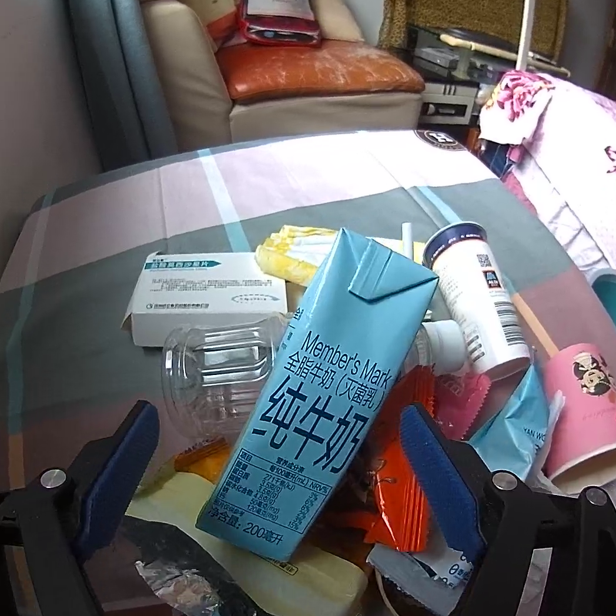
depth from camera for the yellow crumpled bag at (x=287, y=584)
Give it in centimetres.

Approximately 10.6 cm.

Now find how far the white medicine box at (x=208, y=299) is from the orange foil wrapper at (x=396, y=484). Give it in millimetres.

~173 mm

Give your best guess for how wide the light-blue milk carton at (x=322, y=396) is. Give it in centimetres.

The light-blue milk carton at (x=322, y=396): about 3.8 cm.

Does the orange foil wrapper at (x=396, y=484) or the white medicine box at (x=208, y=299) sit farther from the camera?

The white medicine box.

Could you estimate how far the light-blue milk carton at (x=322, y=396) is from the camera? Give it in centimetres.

Depth: 11.2 cm.

